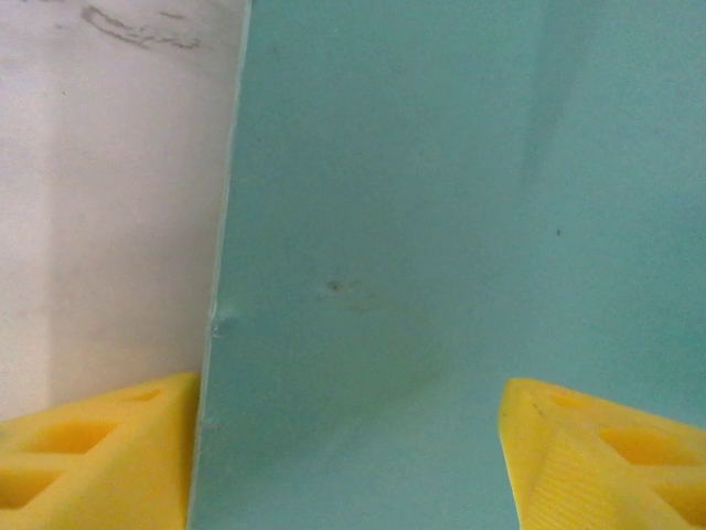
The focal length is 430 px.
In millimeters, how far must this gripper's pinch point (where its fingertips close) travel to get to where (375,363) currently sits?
22

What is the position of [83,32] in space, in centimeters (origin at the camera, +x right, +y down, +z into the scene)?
(-4.5, -3.9, 7.2)

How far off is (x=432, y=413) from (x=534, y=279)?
2.03 inches

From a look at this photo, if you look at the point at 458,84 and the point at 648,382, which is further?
the point at 648,382

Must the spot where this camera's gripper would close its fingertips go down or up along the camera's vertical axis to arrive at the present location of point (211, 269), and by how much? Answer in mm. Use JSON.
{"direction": "up", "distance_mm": 28}

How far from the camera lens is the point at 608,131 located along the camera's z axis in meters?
0.14

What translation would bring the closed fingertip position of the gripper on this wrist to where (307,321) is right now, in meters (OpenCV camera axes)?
(-0.012, -0.015, 0.010)

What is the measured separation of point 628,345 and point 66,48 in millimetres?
180

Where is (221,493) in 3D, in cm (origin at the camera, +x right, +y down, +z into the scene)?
(-3.0, 5.3, 9.9)

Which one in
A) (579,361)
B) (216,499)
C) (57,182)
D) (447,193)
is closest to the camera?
(57,182)

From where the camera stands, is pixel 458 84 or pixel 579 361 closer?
pixel 458 84

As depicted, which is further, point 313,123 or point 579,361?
point 579,361

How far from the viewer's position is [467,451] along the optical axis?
0.13 metres

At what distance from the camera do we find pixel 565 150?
134 mm

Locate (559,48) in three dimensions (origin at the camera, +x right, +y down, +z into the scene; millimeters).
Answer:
(63, -64, 128)

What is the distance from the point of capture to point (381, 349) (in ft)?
0.38

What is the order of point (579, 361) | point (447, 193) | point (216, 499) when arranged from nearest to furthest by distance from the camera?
point (216, 499), point (447, 193), point (579, 361)

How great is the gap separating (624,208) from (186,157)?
140 millimetres

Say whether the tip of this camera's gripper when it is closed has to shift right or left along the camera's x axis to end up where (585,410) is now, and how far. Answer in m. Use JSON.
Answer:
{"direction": "right", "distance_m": 0.039}

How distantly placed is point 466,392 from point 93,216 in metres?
0.11

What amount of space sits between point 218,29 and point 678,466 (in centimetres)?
10.6

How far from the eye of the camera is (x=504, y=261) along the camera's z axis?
0.13 metres

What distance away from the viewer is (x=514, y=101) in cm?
12.4

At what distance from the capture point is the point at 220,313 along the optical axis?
93mm

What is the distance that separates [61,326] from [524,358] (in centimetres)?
12.2

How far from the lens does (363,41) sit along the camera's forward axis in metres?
0.10

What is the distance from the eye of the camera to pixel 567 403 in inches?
3.08
